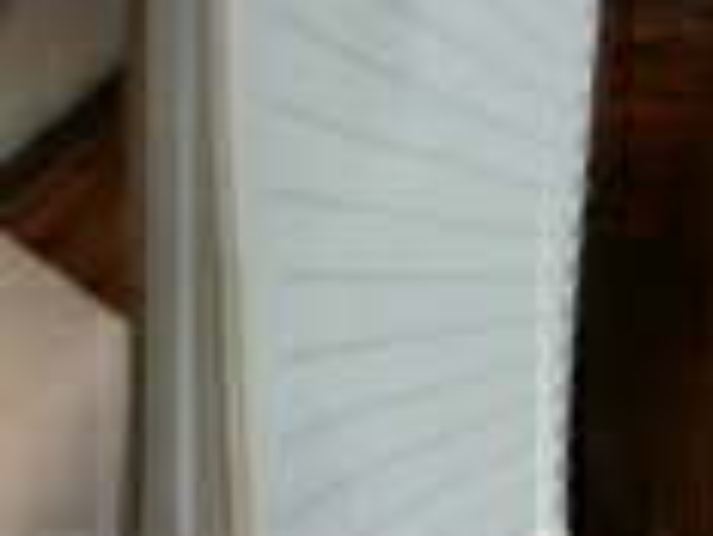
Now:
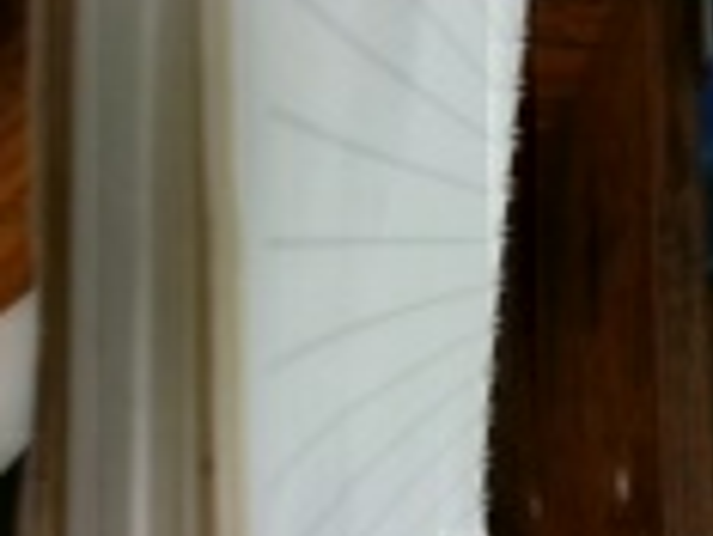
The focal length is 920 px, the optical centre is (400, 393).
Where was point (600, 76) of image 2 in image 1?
[705, 123]
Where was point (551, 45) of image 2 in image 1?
[658, 98]
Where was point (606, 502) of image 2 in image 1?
[711, 523]
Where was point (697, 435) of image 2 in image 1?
out of view
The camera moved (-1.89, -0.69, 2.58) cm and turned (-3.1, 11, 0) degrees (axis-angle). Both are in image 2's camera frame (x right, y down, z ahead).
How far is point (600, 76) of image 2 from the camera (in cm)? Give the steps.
Same point in image 1: (705, 123)
Lens distortion: small
With the camera's turn undone = (705, 123) rotated by (3.1, -11, 0) degrees = (522, 81)
Parallax in x = 522 - 600 = -78 px
Pixels from centre = 522 - 400 = 122 px
Depth = (focal length * move right - pixels from centre * move ahead) / parallax = (920 * (-1.89) - 122 * 2.58) / (-78) = (-1738.8 - 314.76) / (-78) = -2053.56 / (-78) = 26.3 cm
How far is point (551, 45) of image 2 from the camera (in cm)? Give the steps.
Same point in image 1: (658, 98)
Lens distortion: small
With the camera's turn undone = (658, 98) rotated by (3.1, -11, 0) degrees = (478, 53)
Parallax in x = 478 - 551 = -73 px
Pixels from centre = 478 - 400 = 78 px
Depth = (focal length * move right - pixels from centre * move ahead) / parallax = (920 * (-1.89) - 78 * 2.58) / (-73) = (-1738.8 - 201.24) / (-73) = -1940.04 / (-73) = 26.6 cm
